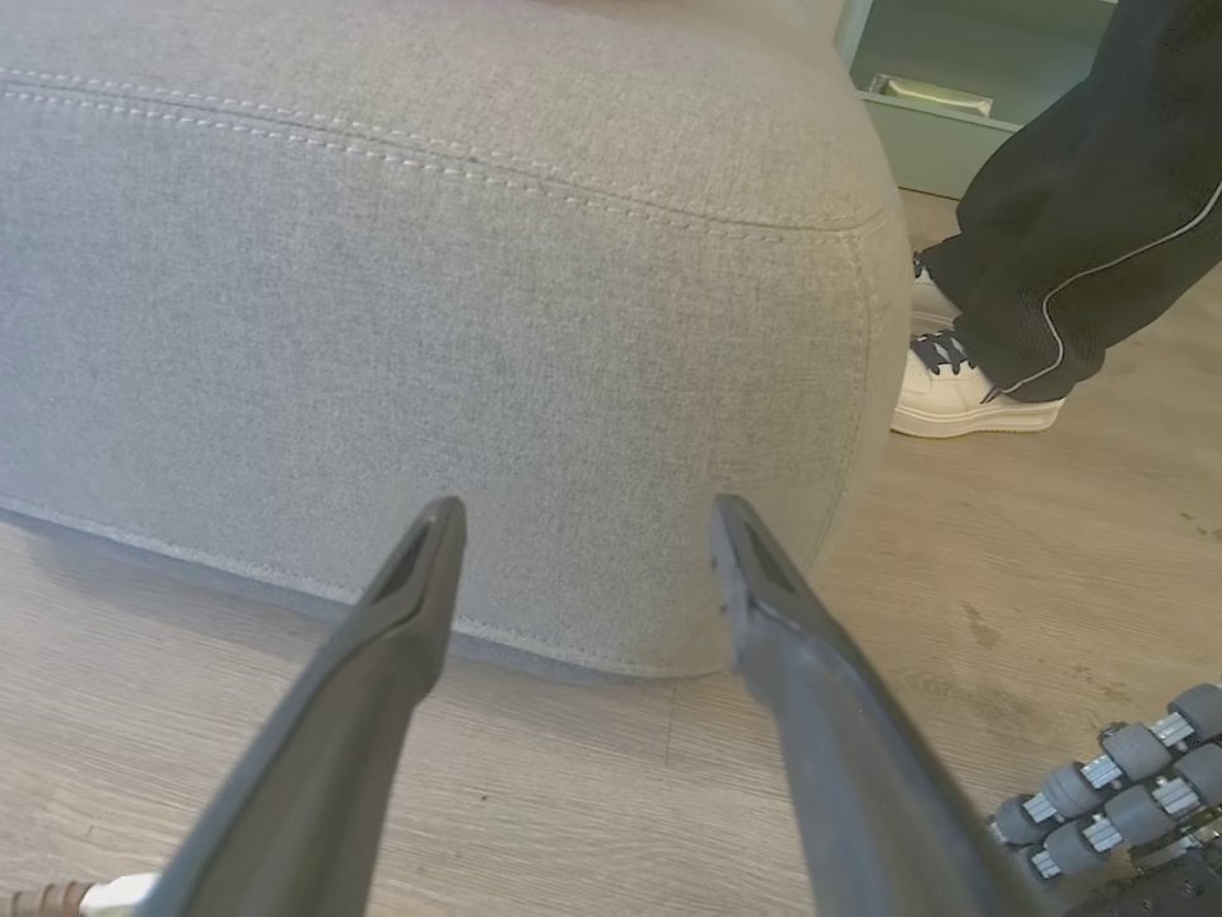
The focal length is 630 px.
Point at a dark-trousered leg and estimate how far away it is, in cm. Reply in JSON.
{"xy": [1106, 192], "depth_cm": 53.3}
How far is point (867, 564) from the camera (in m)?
0.550
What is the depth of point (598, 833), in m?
0.357
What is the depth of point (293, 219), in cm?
20.1
